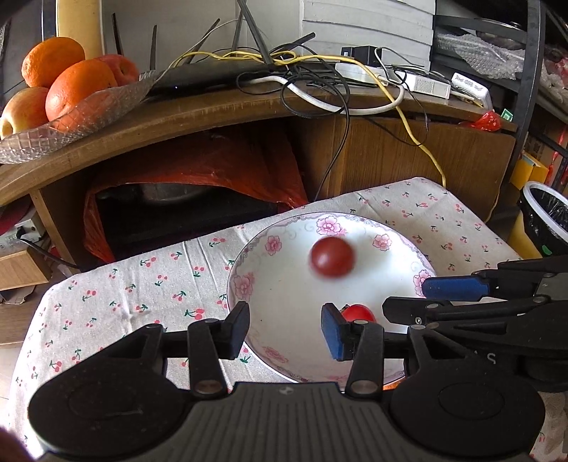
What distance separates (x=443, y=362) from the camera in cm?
6.3

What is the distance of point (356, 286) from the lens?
240 millimetres

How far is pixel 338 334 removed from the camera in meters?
0.11

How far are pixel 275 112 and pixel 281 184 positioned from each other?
0.18 metres

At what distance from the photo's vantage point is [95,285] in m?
0.23

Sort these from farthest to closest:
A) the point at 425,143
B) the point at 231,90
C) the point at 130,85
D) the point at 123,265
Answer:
the point at 425,143
the point at 231,90
the point at 123,265
the point at 130,85

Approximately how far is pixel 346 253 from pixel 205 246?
14.4cm

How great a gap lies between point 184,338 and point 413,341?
0.08 meters

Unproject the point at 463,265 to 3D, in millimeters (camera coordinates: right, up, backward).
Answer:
(208, -22, -258)

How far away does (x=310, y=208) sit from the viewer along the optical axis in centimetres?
31.2

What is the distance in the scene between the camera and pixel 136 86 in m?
0.20

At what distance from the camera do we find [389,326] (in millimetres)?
207

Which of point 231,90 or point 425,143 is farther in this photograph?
point 425,143

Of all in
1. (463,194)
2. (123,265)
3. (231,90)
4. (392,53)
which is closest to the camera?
(123,265)

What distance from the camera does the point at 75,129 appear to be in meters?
0.18

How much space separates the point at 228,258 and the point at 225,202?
0.15m

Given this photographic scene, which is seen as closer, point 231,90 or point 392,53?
point 231,90

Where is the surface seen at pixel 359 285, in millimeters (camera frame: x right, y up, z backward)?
(70, -37, -240)

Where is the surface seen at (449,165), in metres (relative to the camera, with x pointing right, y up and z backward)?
(0.284, 0.139, -0.377)

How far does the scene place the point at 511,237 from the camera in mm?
470

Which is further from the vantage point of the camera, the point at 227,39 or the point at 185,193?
the point at 227,39

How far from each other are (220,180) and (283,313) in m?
0.19

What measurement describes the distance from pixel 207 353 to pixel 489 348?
0.10m
